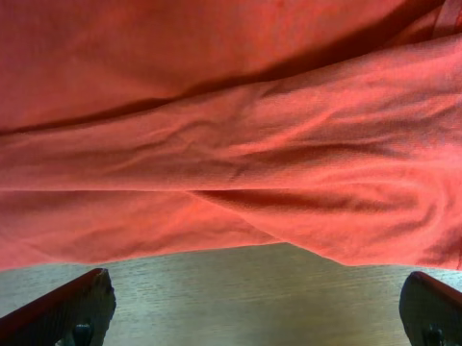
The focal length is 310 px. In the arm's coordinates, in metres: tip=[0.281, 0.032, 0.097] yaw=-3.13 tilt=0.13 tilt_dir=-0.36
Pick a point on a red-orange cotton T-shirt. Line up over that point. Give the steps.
Red-orange cotton T-shirt: at (175, 126)
Where the gripper would land: (278, 165)
Offset right in the image ≈ -0.065 m
Offset up in the image ≈ 0.021 m
Image right, in the arm's axes = (cos(yaw), sin(yaw)) = (cos(-3.13), sin(-3.13)) = (-1.000, -0.012)
Image up, in the arm's axes = (-sin(yaw), cos(yaw)) = (0.012, -1.000)
Move = offset right × image right + offset up × image up = -0.065 × (-1.000, -0.012) + 0.021 × (0.012, -1.000) = (0.065, -0.020) m
Goal = tip + move = (0.281, 0.032) + (0.065, -0.020) = (0.346, 0.012) m
Length of the move = √(0.065² + (-0.020)²) = 0.068 m
Already lined up (within 0.02 m)? 0.068 ≥ 0.02, so no
